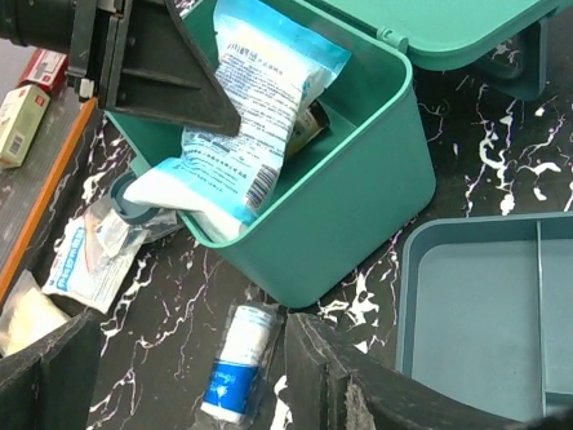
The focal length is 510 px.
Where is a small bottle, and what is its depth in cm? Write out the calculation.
Position in the image: (239, 360)
Opposite edges: (218, 419), (259, 306)
Size in the image = √((259 - 218)² + (419 - 306)²) = 120 px
True size ≈ 8.6 cm
Distance from the camera = focal length · true size / size in the image = 510 · 8.6 / 120 = 36.5 cm
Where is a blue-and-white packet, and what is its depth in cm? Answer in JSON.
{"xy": [276, 66], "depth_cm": 31.6}
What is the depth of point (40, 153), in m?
0.66
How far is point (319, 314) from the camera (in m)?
0.38
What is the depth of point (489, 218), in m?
0.32
